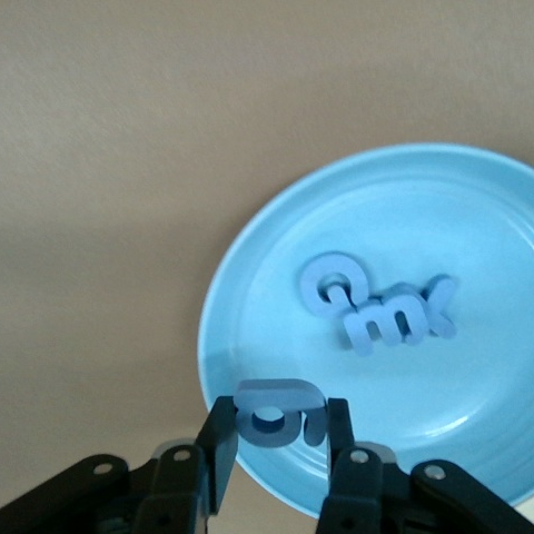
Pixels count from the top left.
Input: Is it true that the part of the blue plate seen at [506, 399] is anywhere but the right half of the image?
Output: no
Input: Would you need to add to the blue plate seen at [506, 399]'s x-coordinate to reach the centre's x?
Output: no
